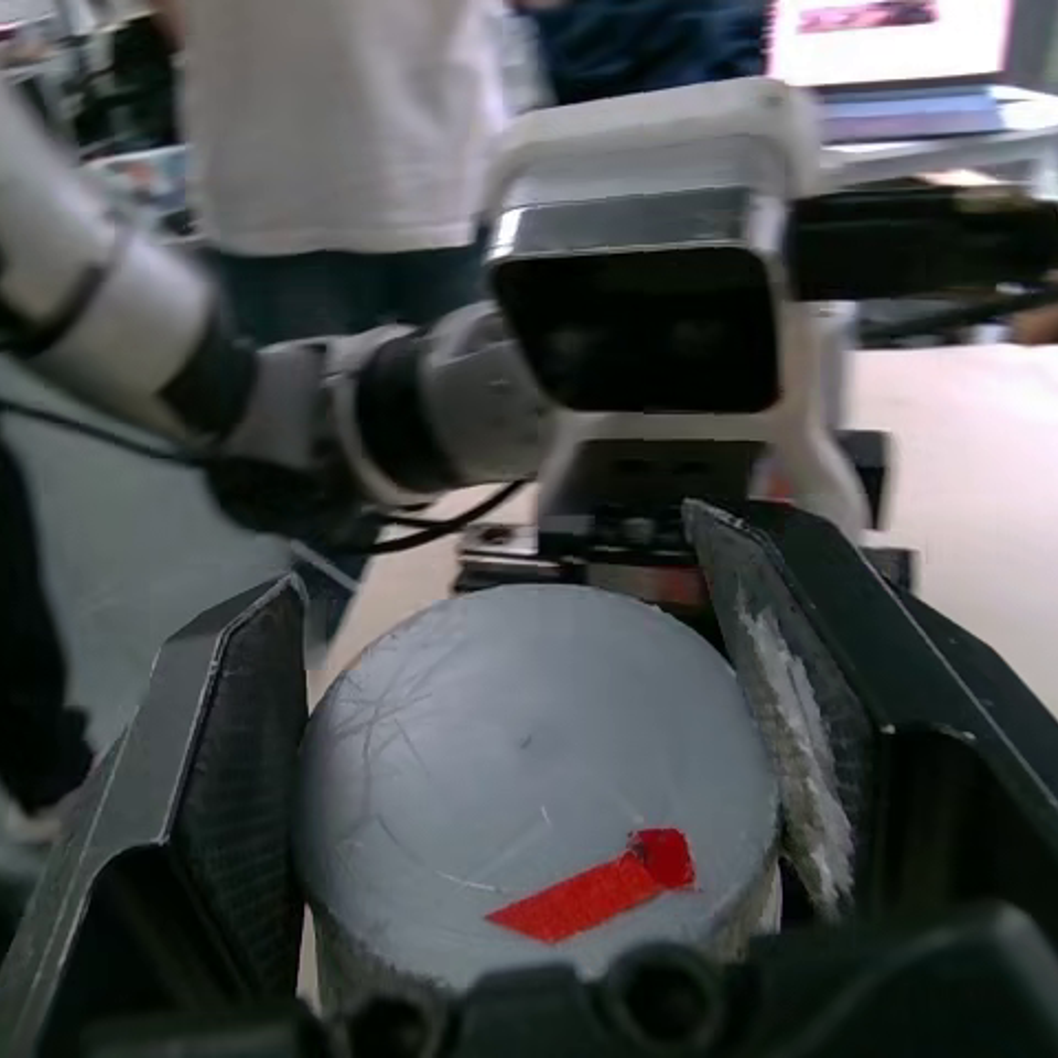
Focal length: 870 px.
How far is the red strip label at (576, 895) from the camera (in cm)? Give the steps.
Actual size ≈ 1.7 cm
Edge pixels: (503, 927), (688, 849)
Size in the image = √((688 − 503)² + (927 − 849)²) = 201 px
Distance from the camera = focal length × actual size ÷ size in the image = 870 × 1.7 ÷ 201 = 7.4 cm
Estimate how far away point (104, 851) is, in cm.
6.1
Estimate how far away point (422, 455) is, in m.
0.316
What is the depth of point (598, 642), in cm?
9.1
